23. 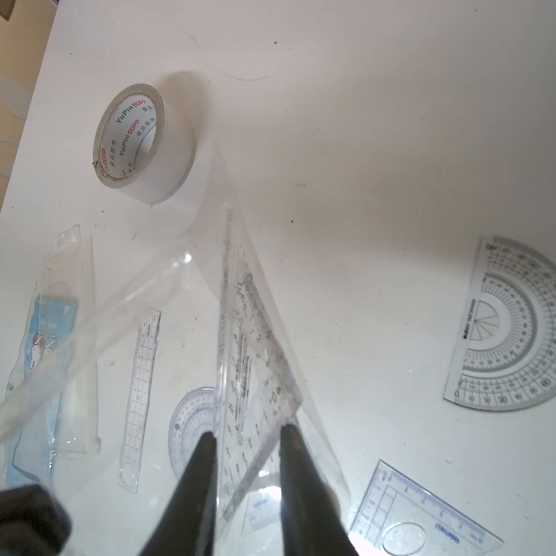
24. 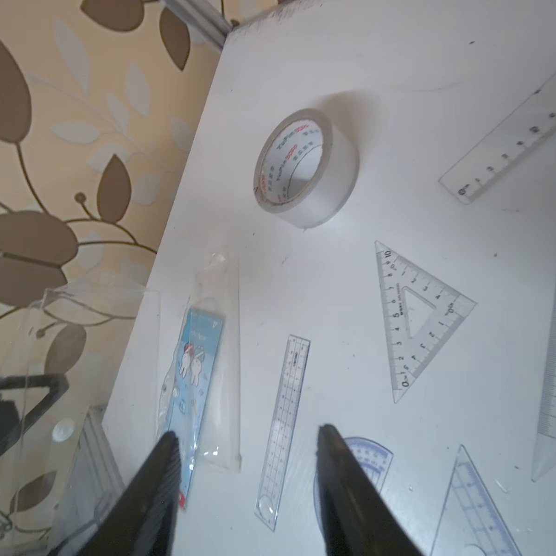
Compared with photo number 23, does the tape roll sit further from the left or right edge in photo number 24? left
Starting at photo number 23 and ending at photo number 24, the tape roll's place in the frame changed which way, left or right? right
